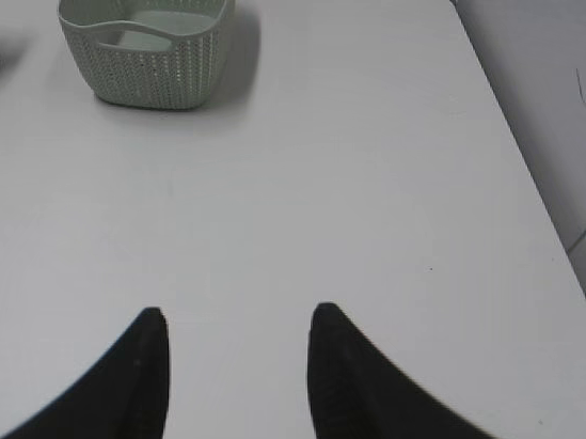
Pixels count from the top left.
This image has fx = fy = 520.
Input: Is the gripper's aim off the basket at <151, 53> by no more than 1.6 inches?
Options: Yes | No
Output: No
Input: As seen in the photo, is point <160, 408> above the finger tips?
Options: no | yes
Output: no
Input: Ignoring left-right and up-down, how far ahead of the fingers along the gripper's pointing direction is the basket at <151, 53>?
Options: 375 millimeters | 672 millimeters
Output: 375 millimeters
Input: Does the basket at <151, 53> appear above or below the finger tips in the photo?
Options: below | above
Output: above
